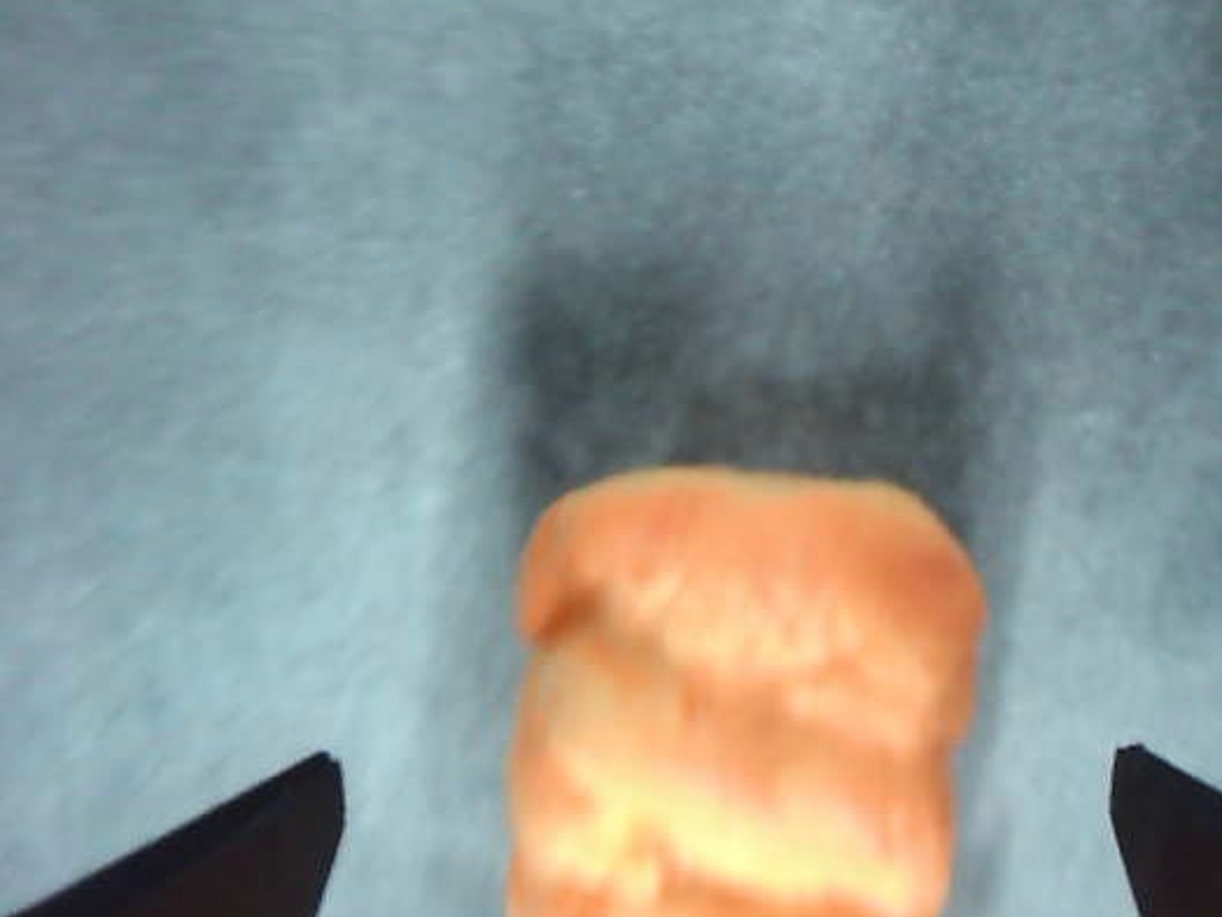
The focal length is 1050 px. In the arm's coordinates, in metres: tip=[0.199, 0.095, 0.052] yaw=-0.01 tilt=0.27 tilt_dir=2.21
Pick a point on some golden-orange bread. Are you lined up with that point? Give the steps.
Golden-orange bread: at (749, 691)
Spot straight below the gripper: (733, 783)
Offset right in the picture ≈ 0.002 m
Offset up in the picture ≈ 0.012 m
Picture right, in the arm's axes = (cos(yaw), sin(yaw)) = (cos(-0.01), sin(-0.01)) = (1.000, -0.010)
Picture up, in the arm's axes = (-sin(yaw), cos(yaw)) = (0.010, 1.000)
Move = offset right × picture right + offset up × picture up = 0.002 × (1.000, -0.010) + 0.012 × (0.010, 1.000) = (0.002, 0.012) m
Goal = tip + move = (0.199, 0.095) + (0.002, 0.012) = (0.201, 0.107) m
Length of the move = √(0.002² + 0.012²) = 0.012 m
Lined up (within 0.02 m)? 0.012 < 0.02, so yes
